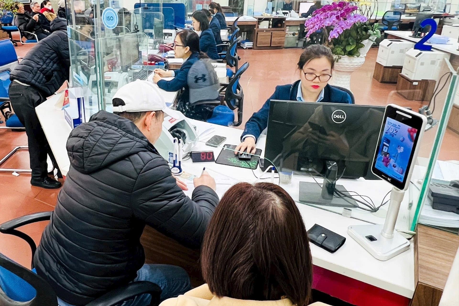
Comparing the customer display tablet and the dell monitor at pixel (323, 145), the smaller distance from the camera belongs to the customer display tablet.
The actual distance between the customer display tablet at pixel (398, 145) and the white baseball cap at pixel (142, 98) is close to 0.9 metres.
Of point (226, 255) and the white baseball cap, the one sitting further away is the white baseball cap.
Given point (335, 248) and the monitor stand, the farther one from the lens is the monitor stand.
The distance between the lens and point (75, 205) is 1.7 metres.
The z-distance from the camera to point (124, 191) is 1.6 metres.
In the real scene, point (124, 191) and the monitor stand at pixel (325, 190) are separated by 0.8 metres, point to point.
Straight-line distance, point (226, 255) to the dell monitor at pixel (323, 145): 0.8 metres.
